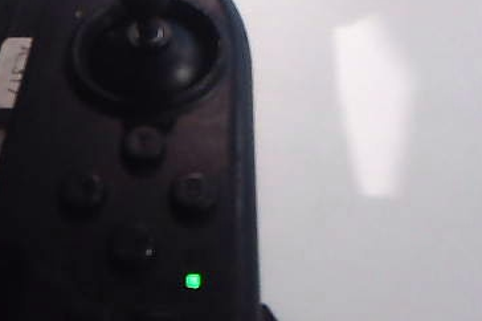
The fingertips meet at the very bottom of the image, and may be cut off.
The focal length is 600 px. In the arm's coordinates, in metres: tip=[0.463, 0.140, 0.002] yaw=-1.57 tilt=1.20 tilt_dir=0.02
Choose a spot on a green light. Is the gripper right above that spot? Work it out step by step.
Green light: at (191, 280)
Going straight down, the gripper lands at: (128, 312)
Gap right in the image ≈ 0.011 m
Gap up in the image ≈ -0.001 m
Image right, in the arm's axes = (cos(yaw), sin(yaw)) = (cos(-1.57), sin(-1.57)) = (0.001, -1.000)
Image up, in the arm's axes = (-sin(yaw), cos(yaw)) = (1.000, 0.001)
Move = gap right × image right + gap up × image up = 0.011 × (0.001, -1.000) + (-0.001) × (1.000, 0.001) = (-0.001, -0.011) m
New position = tip + move = (0.463, 0.140) + (-0.001, -0.011) = (0.462, 0.129) m
Length of the move = √((-0.001)² + (-0.011)²) = 0.011 m
Lined up (within 0.02 m)? 0.011 < 0.02, so yes
